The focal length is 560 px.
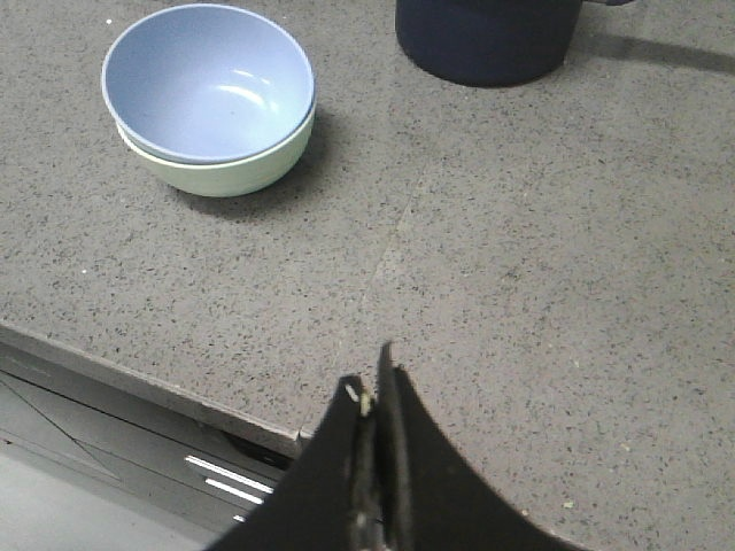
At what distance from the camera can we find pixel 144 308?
351mm

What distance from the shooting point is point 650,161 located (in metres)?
0.42

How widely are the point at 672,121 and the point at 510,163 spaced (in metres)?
0.14

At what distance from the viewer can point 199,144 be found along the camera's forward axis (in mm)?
409

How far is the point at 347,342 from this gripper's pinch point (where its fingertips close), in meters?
0.22

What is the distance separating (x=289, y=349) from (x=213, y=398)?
0.05 metres

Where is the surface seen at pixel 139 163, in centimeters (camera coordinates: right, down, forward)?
(-16.8, -7.4, 42.7)

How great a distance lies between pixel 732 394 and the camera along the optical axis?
0.32 meters

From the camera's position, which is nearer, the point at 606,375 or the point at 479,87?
the point at 606,375

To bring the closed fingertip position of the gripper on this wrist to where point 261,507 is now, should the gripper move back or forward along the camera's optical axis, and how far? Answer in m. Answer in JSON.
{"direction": "back", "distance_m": 0.046}

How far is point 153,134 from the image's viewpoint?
38.9 cm

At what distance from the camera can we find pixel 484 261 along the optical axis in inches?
14.59

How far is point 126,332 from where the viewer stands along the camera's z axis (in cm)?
34.1

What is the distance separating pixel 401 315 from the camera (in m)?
0.35

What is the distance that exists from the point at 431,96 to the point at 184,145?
203 millimetres

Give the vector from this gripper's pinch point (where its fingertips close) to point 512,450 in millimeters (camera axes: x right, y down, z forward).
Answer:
(75, 67, 181)

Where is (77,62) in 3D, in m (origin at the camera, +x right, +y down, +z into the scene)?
(-0.251, -0.175, 0.500)

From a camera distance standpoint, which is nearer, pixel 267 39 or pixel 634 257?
pixel 634 257

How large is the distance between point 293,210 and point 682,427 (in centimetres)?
26.9

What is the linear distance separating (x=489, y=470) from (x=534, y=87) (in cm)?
32.4

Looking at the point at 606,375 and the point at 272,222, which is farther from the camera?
the point at 272,222

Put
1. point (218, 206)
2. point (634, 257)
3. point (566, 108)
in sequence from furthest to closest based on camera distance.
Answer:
point (566, 108)
point (218, 206)
point (634, 257)

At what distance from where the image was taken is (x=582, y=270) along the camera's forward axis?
36.6 cm

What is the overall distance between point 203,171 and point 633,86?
1.183 feet

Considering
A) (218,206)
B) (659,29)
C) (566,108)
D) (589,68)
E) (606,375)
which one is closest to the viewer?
(606,375)

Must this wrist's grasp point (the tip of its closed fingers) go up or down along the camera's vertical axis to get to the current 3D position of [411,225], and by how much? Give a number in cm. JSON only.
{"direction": "up", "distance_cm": 5.7}

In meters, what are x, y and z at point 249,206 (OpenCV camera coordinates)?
(-0.081, -0.040, 0.401)
